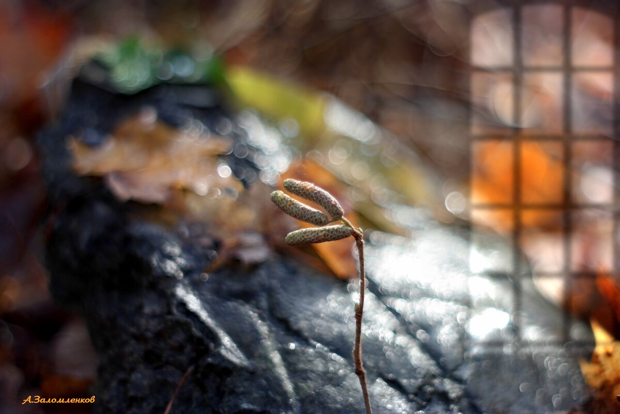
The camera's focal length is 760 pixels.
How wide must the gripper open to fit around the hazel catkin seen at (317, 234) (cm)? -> Approx. 0.5 cm
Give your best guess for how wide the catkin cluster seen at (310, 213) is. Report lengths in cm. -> Approx. 2.7 cm
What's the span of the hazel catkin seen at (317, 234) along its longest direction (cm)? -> Approx. 2.3 cm
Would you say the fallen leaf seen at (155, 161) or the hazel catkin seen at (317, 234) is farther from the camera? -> The fallen leaf
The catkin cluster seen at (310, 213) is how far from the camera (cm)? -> Approx. 25.9 cm
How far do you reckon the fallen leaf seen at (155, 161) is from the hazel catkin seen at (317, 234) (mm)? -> Approx. 182 mm
